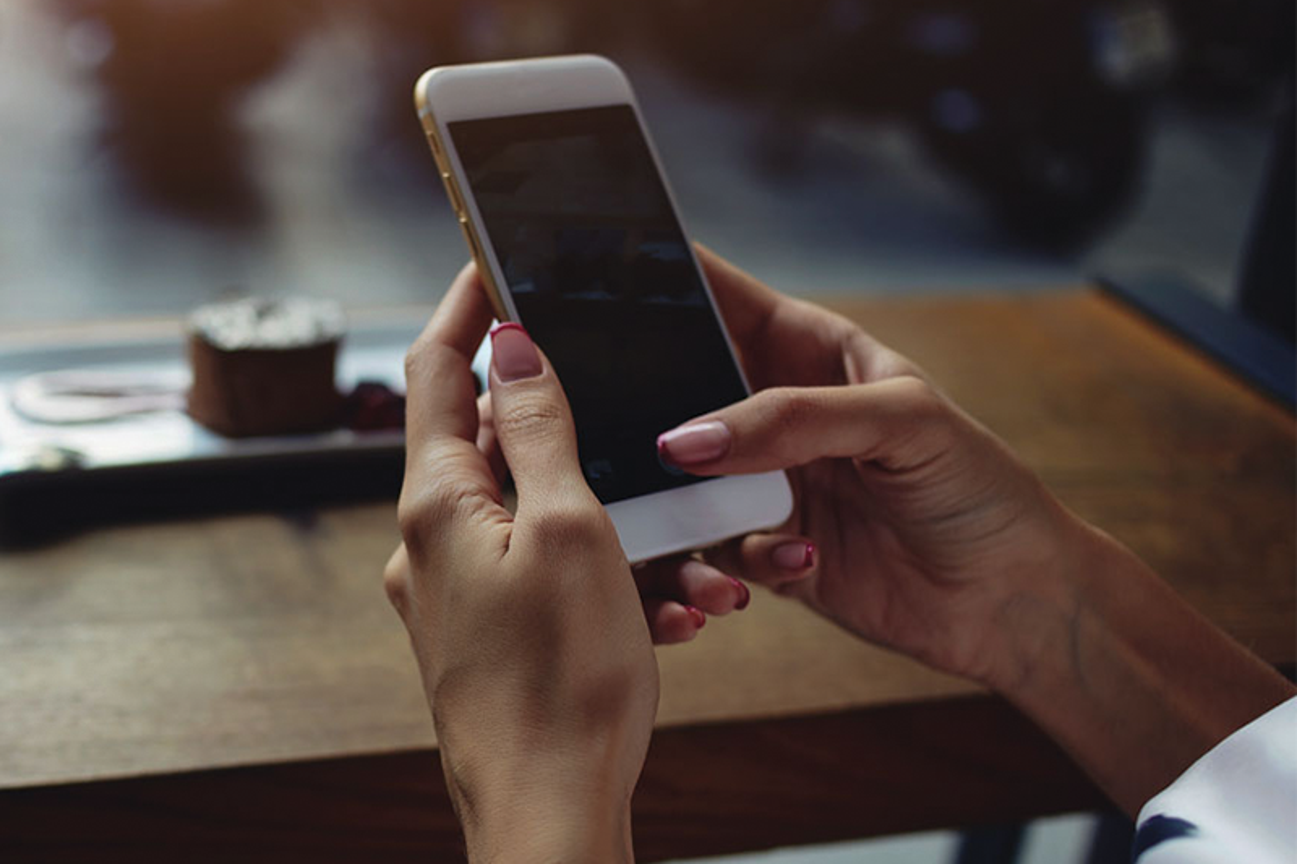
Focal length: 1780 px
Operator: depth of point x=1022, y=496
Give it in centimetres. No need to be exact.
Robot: 45
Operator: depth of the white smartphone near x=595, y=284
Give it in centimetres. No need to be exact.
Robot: 45
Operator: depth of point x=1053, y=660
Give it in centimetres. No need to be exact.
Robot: 45
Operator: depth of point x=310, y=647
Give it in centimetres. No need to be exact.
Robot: 45
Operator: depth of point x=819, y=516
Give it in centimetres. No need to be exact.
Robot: 49
